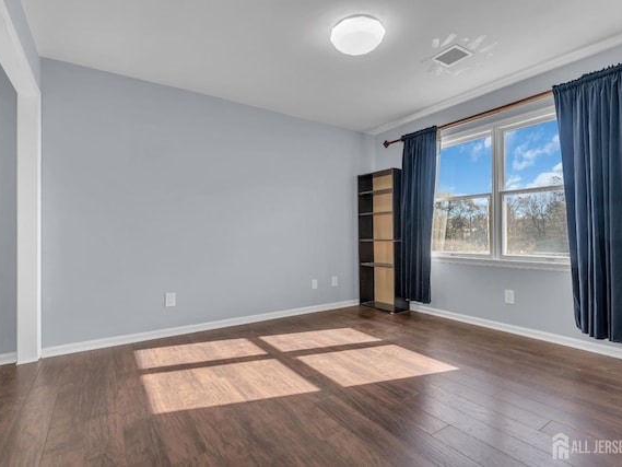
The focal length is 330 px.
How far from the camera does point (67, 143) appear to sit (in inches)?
112

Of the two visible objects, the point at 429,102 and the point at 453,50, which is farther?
the point at 429,102

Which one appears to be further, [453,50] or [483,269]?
[483,269]

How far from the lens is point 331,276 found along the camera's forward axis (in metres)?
4.37

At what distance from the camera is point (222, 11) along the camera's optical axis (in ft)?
7.21

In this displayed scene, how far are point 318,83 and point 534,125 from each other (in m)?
2.06

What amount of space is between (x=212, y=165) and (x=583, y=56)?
3.42 m

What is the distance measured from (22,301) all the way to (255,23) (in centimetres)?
268

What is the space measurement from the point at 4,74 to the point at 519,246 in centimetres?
461

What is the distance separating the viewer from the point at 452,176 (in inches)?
151

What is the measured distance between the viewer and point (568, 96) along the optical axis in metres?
2.65

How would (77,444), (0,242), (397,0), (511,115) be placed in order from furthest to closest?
1. (511,115)
2. (0,242)
3. (397,0)
4. (77,444)

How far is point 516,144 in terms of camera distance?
3177 mm

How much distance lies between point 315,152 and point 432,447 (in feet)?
11.4

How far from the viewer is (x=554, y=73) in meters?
2.83

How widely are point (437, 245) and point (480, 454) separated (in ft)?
8.95

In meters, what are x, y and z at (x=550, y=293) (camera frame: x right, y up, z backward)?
(2.11, -0.53, -2.88)

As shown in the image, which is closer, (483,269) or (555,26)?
(555,26)

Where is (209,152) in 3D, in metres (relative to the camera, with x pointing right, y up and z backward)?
(-1.06, 0.85, -3.49)

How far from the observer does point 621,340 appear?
233 centimetres

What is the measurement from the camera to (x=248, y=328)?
3.46 m

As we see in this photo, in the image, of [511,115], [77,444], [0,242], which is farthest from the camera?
[511,115]

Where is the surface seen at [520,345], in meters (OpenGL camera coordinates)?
(1.81, -0.96, -2.82)
